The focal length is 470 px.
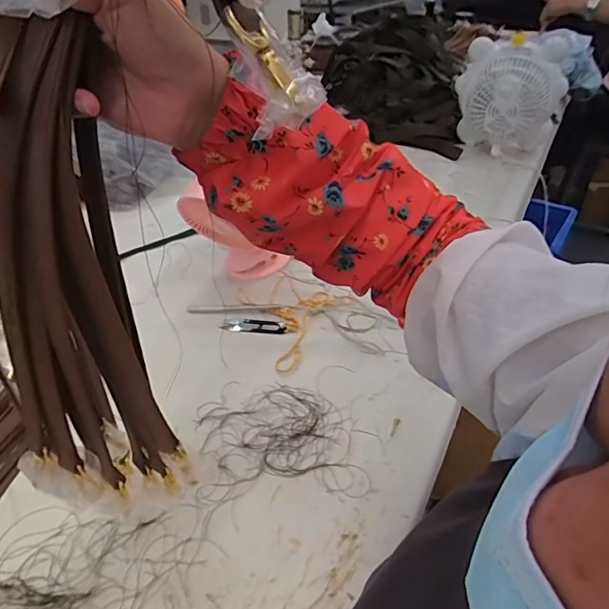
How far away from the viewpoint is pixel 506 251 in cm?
32.3

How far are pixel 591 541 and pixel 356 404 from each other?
513 millimetres

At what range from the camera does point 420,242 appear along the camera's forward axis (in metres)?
0.349

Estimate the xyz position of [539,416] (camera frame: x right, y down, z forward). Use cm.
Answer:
(13.3, 6.3, 26.6)

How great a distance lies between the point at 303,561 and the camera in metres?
0.443

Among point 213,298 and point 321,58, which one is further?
point 321,58

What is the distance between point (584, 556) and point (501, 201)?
3.703 ft

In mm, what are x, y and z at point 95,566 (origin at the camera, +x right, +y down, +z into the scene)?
(-198, 248, 445)

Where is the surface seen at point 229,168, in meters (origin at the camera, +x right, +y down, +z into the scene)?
(-0.047, -0.086, 0.295)

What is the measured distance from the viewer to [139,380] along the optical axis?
12.09 inches

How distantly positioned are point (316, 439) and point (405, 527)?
136mm

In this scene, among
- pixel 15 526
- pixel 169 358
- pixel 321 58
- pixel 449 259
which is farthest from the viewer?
pixel 321 58

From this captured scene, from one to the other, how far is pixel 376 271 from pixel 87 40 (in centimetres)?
22.8

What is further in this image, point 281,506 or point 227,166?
point 281,506

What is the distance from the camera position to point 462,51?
195.8 centimetres

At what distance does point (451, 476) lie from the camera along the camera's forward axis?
0.643 meters

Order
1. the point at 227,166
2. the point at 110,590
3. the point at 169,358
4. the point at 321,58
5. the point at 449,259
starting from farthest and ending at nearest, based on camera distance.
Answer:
the point at 321,58, the point at 169,358, the point at 110,590, the point at 449,259, the point at 227,166

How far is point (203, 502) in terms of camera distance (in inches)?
19.47

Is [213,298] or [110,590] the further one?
[213,298]

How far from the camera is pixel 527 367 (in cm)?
27.9

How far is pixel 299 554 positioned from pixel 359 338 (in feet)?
0.986

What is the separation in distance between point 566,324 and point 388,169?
152mm

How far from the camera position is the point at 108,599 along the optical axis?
0.422 meters
